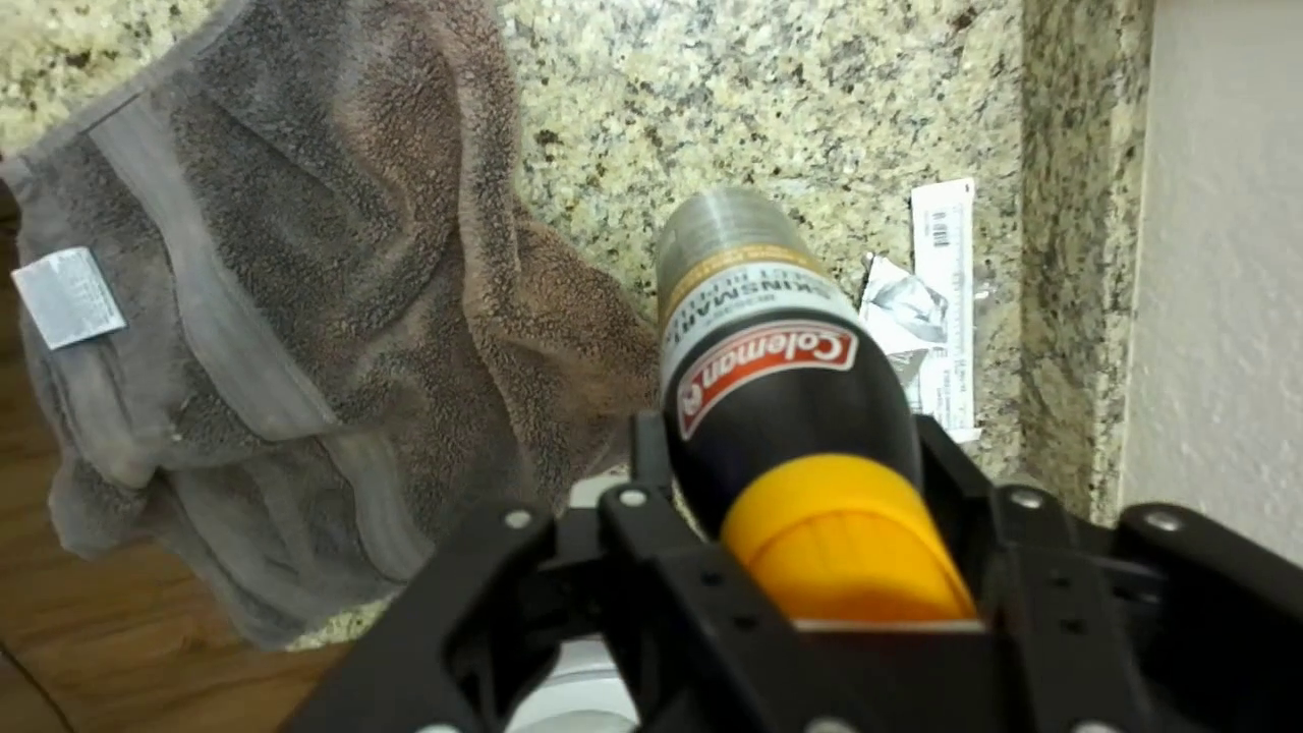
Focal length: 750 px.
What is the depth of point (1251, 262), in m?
0.323
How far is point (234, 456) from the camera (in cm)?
40.0
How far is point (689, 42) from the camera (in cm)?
38.5
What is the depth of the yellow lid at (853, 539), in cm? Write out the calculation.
Real size ~ 3.4 cm
Edge pixels: (721, 539), (941, 539)
Size in the image = 941 - 721 = 220 px
Depth = focal length * real size / size in the image = 750 * 3.4 / 220 = 11.6 cm
